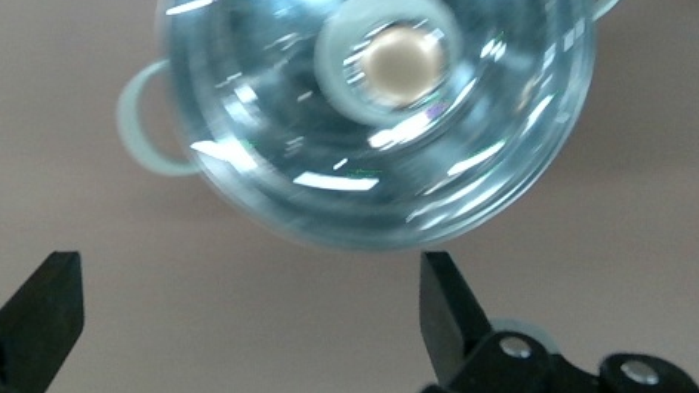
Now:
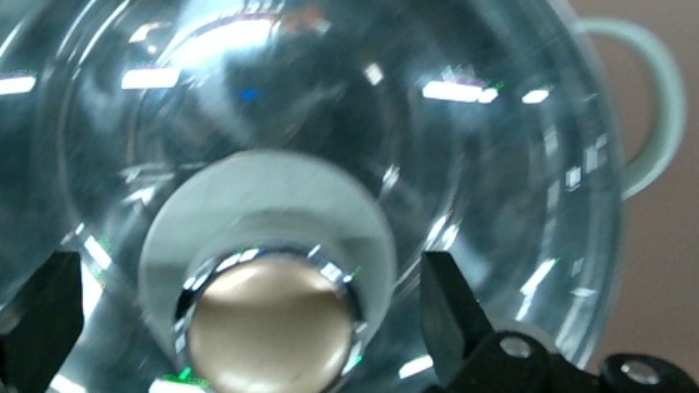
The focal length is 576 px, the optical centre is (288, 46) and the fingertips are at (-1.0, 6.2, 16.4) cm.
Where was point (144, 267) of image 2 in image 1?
[327, 51]
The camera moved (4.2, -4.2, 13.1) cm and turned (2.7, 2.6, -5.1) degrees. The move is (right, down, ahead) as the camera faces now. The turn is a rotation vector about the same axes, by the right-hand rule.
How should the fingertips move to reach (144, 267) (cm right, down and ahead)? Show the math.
In image 1: (327, 51)
Lens distortion: small
Without the rotation = (327, 51) rotated by (-2.7, -2.6, 5.1) degrees = (299, 80)
Shift in y = 80 - 267 = -187 px
Pixels from centre = 80 - 46 = 34 px
Depth = (focal length * move down - pixels from centre * move ahead) / shift = (576 * (-4.2) - 34 * 13.1) / (-187) = (-2419.2 - 445.4) / (-187) = -2864.6 / (-187) = 15.3 cm
Right of the camera = (x - centre x) * depth / focal length = (144 - 288) * 15.3 / 576 = -3.8 cm
Down from the camera = (y - centre y) * depth / focal length = (267 - 46) * 15.3 / 576 = 5.9 cm
Offset = (right, down, depth) - fingertips = (-3.8, 5.9, 15.3) - (-1.0, 6.2, 16.4) = (-2.8, -0.3, -1.1) cm
Between the fingers? maybe
